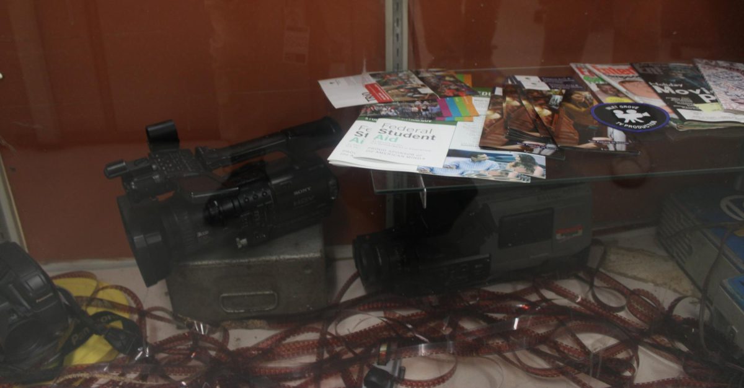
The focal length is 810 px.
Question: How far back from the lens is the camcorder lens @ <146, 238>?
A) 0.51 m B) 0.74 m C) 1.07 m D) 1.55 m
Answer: C

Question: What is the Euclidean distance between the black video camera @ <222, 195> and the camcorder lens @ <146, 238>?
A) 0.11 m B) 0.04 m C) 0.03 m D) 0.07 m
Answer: A

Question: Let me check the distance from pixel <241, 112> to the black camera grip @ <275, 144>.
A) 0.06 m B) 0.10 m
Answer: B

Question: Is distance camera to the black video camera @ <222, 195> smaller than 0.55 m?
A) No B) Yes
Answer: A

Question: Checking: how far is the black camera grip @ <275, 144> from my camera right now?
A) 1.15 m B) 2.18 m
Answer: A

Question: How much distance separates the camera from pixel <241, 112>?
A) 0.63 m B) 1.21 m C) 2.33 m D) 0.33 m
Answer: B

